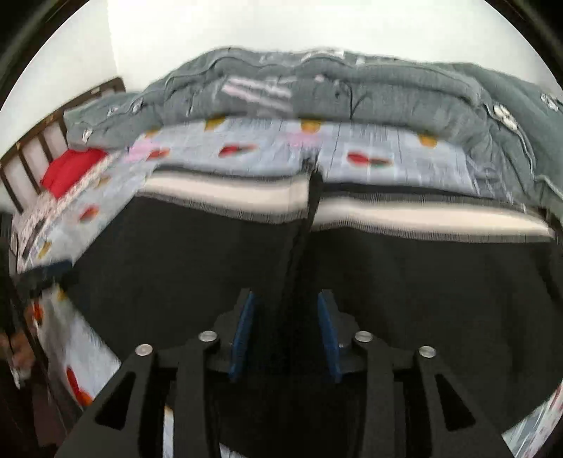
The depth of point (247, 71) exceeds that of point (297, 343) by 257 mm.
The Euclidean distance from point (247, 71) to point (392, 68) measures 311 mm.
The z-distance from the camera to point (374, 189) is 228 mm.
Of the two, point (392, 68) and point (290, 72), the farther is point (290, 72).
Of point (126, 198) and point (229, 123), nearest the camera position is point (126, 198).
